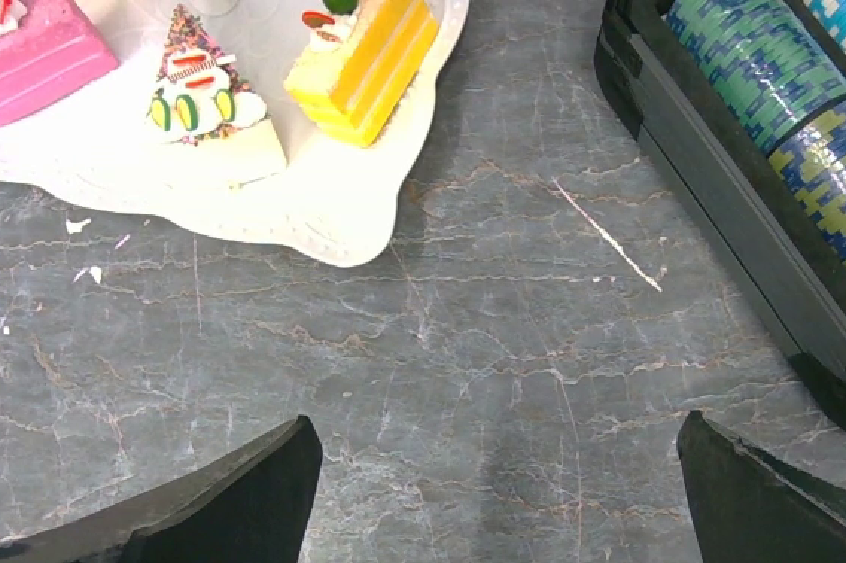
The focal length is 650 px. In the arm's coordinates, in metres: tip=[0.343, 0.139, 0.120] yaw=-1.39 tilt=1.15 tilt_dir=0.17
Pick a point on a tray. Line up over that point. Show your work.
Tray: at (320, 209)
Where the gripper would land: (497, 475)
Offset right in the picture ≈ -0.074 m
Offset up in the picture ≈ 0.108 m
Picture right, in the arm's axes = (cos(yaw), sin(yaw)) = (cos(-1.39), sin(-1.39)) = (0.180, -0.984)
Picture up, in the arm's axes = (-sin(yaw), cos(yaw)) = (0.984, 0.180)
Move = offset right · picture right + offset up · picture up = -0.074 · (0.180, -0.984) + 0.108 · (0.984, 0.180) = (0.093, 0.092) m
Target = tip + move = (0.343, 0.139) + (0.093, 0.092) = (0.436, 0.231) m
Length of the move = √(0.093² + 0.092²) = 0.131 m
Lined up before the move (within 0.02 m)? 0.131 ≥ 0.02, so no
